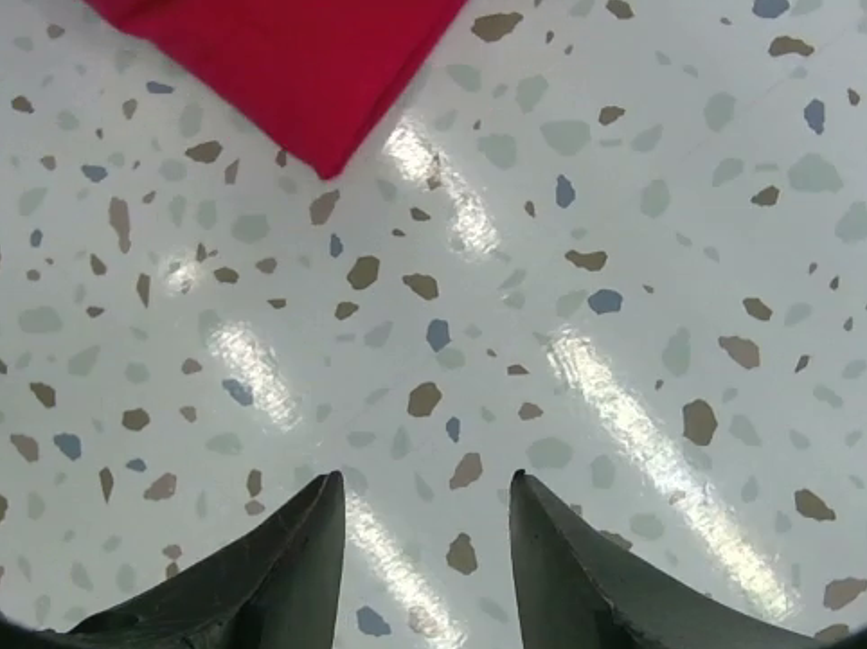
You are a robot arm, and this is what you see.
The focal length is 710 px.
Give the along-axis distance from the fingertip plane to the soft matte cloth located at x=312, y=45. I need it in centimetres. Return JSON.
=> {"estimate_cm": 28}
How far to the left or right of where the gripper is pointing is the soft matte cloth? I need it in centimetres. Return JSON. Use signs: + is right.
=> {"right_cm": -6}
